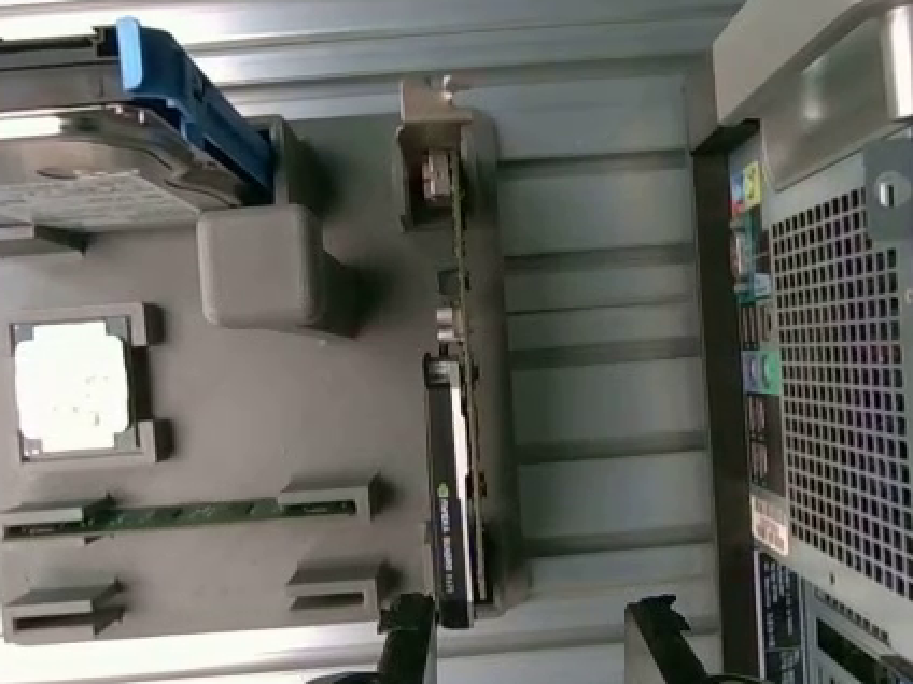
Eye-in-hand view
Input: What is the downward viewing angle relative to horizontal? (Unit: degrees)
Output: About 88 degrees.
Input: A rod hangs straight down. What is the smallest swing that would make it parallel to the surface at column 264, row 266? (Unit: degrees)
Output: About 90 degrees.
